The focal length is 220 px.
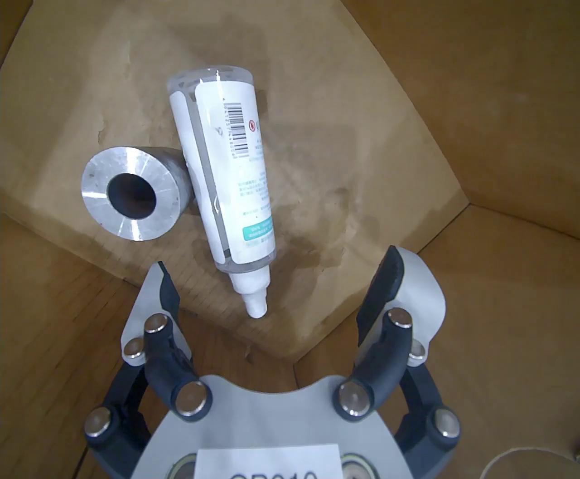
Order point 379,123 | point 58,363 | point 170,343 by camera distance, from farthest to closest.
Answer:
1. point 379,123
2. point 58,363
3. point 170,343

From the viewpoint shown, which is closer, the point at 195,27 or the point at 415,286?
the point at 415,286

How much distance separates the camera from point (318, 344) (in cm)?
22.1

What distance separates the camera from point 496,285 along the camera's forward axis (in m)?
0.124

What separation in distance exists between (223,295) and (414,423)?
0.151 metres

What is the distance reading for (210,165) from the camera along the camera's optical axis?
0.107 metres

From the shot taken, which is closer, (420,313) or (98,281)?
(420,313)

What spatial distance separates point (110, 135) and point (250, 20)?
10.5 cm

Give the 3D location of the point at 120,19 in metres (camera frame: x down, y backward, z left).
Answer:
(-0.115, -0.105, 0.087)

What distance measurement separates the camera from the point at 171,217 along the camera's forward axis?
0.105m

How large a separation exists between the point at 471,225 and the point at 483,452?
143 millimetres

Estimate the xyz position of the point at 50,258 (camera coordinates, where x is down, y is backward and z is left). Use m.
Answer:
(0.016, -0.138, 0.156)

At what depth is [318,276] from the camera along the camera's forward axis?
19.1 cm

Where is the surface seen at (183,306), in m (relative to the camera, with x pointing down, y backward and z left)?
(0.060, -0.182, 0.083)

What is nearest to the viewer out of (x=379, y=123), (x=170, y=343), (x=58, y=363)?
(x=170, y=343)

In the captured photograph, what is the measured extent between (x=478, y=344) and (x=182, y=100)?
197 millimetres

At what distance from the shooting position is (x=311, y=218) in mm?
168

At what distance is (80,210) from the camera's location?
0.140 m

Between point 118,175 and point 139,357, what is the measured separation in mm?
75

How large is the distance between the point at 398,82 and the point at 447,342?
0.167m

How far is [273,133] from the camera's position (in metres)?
0.140

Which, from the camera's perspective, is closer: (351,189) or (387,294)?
(387,294)

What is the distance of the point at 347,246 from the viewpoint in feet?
0.600
